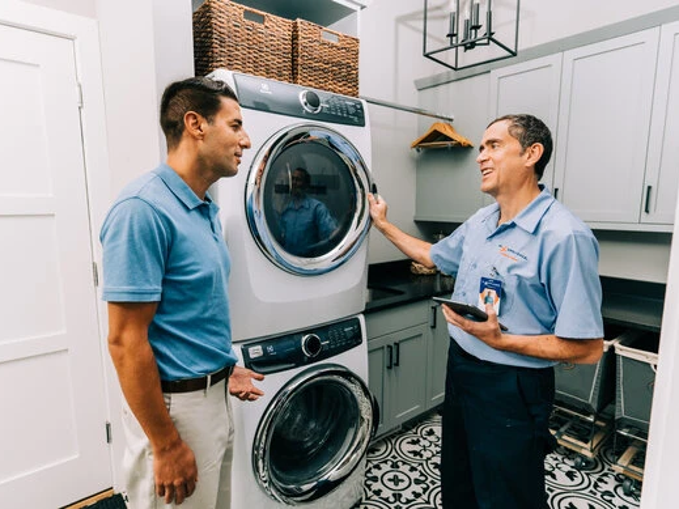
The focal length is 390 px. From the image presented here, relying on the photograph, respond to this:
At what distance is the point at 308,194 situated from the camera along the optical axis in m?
1.59

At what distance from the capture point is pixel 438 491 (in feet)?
6.72

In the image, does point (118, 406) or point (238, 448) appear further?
point (118, 406)

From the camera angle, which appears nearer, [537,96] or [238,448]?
[238,448]

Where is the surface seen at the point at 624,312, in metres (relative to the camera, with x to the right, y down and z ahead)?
(1.64, 0.33, 2.28)

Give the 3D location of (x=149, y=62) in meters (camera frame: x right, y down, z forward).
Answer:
(-0.65, -0.66, 1.34)

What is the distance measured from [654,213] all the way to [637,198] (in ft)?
0.39

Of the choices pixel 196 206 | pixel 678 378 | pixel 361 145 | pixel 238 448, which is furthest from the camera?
pixel 361 145

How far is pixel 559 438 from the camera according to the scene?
7.80 ft

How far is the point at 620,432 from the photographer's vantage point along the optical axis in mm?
2141

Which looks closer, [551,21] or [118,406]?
[118,406]

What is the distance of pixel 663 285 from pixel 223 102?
9.23ft

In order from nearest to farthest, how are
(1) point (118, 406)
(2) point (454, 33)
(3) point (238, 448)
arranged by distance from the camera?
(3) point (238, 448)
(1) point (118, 406)
(2) point (454, 33)

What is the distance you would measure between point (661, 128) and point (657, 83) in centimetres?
24

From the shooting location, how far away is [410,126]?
3205 mm

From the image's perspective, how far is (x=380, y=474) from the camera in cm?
217

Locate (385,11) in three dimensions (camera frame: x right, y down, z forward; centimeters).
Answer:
(34, -184, 297)

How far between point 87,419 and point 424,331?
191 cm

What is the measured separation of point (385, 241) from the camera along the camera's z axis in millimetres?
3104

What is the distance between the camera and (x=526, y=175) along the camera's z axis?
4.66 feet

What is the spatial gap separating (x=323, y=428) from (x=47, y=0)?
224cm

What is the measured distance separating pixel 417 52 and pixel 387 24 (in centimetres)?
37

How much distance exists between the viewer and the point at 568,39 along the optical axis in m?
2.32
